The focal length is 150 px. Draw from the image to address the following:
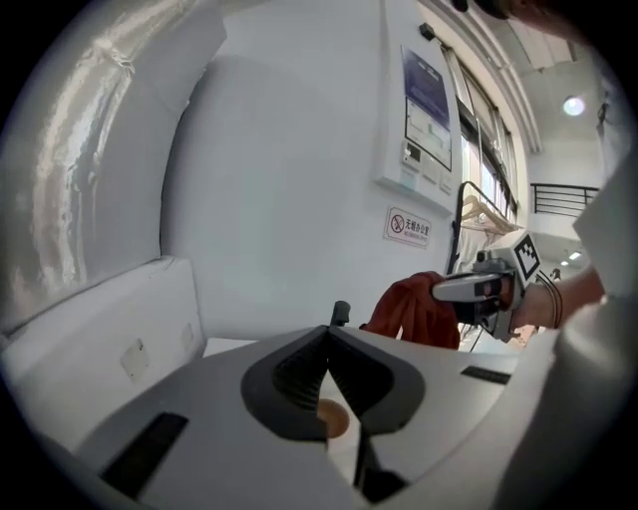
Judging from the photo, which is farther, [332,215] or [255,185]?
[332,215]

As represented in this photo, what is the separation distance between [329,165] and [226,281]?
43.8 centimetres

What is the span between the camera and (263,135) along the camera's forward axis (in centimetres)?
32.7

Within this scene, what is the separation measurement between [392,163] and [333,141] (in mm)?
195

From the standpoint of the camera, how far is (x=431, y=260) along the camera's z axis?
1.939ft

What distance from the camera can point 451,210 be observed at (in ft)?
1.708

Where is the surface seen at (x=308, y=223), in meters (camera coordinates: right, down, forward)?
(-0.032, -0.087, 0.414)

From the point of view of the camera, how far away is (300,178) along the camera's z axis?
0.384 metres

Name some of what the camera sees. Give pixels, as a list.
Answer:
- bowl (331, 419)
- cloth (419, 312)

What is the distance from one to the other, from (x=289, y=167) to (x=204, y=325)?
1.720 feet

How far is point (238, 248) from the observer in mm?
367

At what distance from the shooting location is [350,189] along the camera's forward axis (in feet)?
1.420

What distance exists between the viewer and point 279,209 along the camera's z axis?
15.08 inches

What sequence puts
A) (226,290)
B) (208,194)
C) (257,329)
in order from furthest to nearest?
(257,329) > (226,290) > (208,194)

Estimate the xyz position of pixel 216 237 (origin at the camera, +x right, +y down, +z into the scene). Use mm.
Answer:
(-267, -44, 343)

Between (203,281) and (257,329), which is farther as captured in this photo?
(257,329)

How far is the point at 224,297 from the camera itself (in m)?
0.375

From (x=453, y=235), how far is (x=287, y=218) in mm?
727
